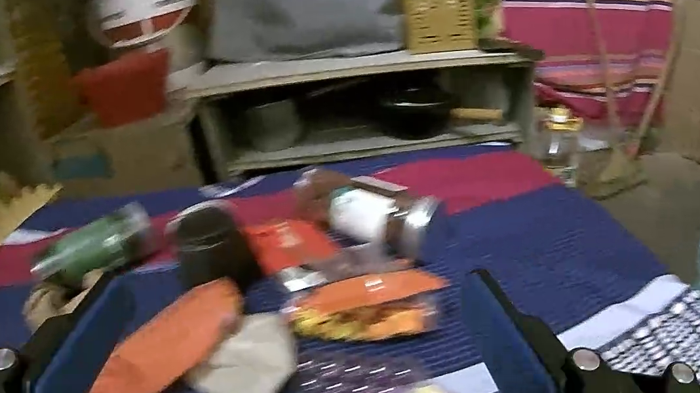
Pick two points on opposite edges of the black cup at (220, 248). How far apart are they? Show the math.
Physical span ≈ 6.4 cm
Opposite edges: (177, 268), (247, 237)
Span in pixels = √((247 - 177)² + (268 - 237)²) = 77 px
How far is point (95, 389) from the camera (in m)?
0.239
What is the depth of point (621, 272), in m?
0.249
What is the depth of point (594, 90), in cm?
115.8
